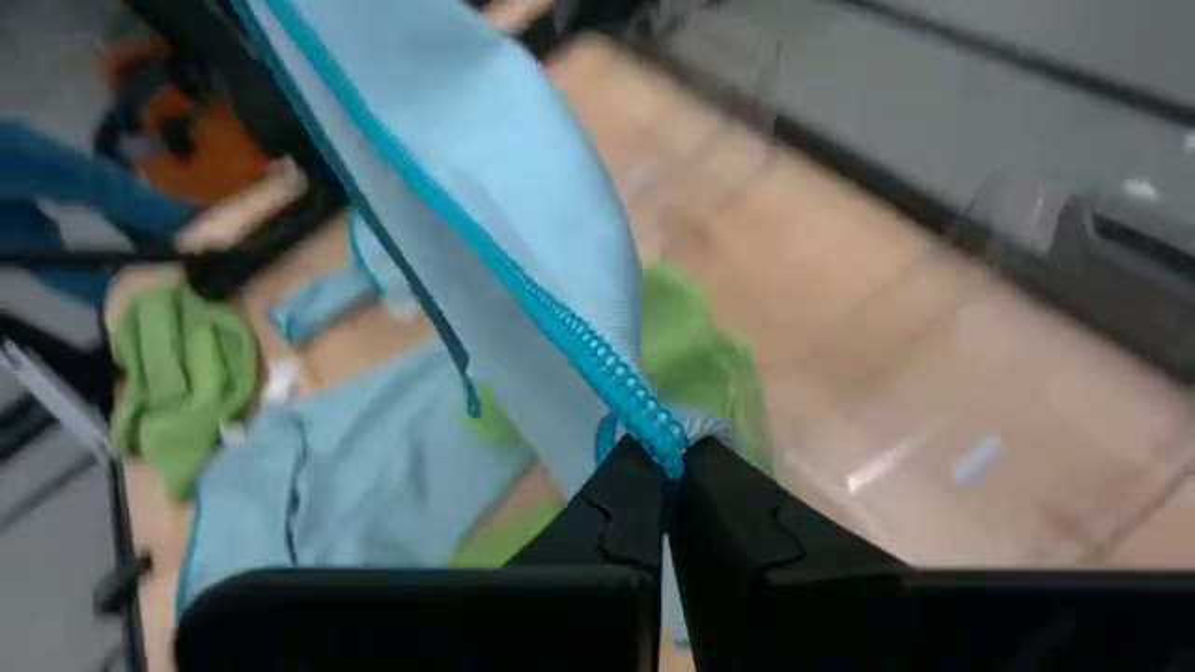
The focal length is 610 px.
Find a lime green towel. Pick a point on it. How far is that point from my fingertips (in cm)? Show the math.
Where the fingertips would meet: pixel (659, 443), depth ≈ 10.9 cm
Lime green towel: pixel (183, 348), depth ≈ 64.5 cm
Forward = object depth - fingertip depth = 64.5 - 10.9 = 53.6 cm
Right of the fingertips ≈ -46.0 cm
Down from the fingertips ≈ -1.0 cm
Total distance = √(forward² + right² + down²) = √(53.6² + (-46.0)² + (-1.0)²) = 70.6 cm
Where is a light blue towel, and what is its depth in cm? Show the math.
Position in the image: (359, 482)
Opposite edges: (189, 550), (478, 438)
Size in the image = √((478 - 189)² + (550 - 438)²) = 310 px
Actual size ≈ 28.0 cm
Depth = focal length × actual size / size in the image = 610 × 28.0 / 310 = 55.1 cm
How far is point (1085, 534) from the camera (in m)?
0.349
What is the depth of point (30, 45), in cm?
257.3
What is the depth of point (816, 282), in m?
0.487
